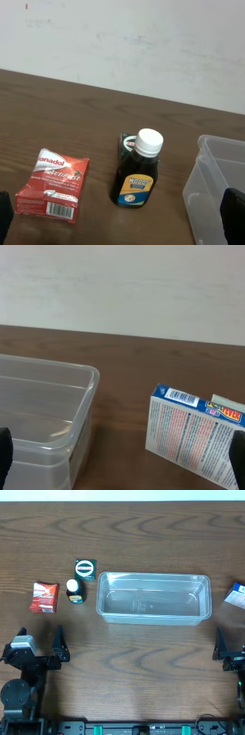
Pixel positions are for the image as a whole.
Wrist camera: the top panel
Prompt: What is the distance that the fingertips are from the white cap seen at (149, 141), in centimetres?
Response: Roughly 15.6 centimetres

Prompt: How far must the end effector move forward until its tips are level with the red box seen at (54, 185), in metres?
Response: Roughly 0.127 metres

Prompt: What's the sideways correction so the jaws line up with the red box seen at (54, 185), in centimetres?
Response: Left: 6.5 centimetres

